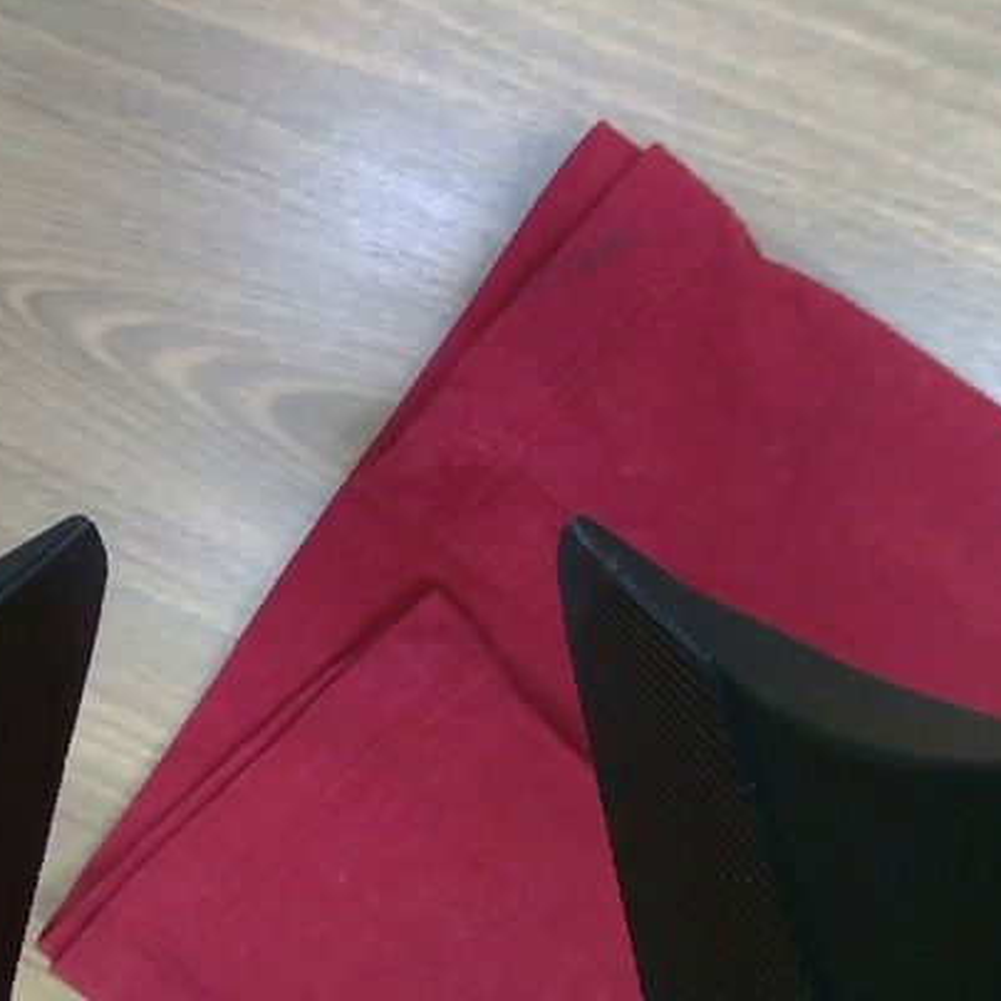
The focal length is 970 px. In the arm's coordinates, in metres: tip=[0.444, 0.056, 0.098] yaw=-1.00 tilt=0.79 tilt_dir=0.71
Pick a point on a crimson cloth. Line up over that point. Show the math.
Crimson cloth: at (367, 826)
Where the gripper would land: (388, 466)
Offset right in the picture ≈ -0.006 m
Offset up in the picture ≈ -0.090 m
Picture right, in the arm's axes = (cos(yaw), sin(yaw)) = (cos(-1.00), sin(-1.00)) = (0.540, -0.841)
Picture up, in the arm's axes = (-sin(yaw), cos(yaw)) = (0.841, 0.540)
Move = offset right × picture right + offset up × picture up = -0.006 × (0.540, -0.841) + (-0.090) × (0.841, 0.540) = (-0.079, -0.044) m
New position = tip + move = (0.444, 0.056) + (-0.079, -0.044) = (0.365, 0.012) m
Distance to move = √((-0.079)² + (-0.044)²) = 0.090 m
Lined up before moving (within 0.02 m)? 0.090 ≥ 0.02, so no
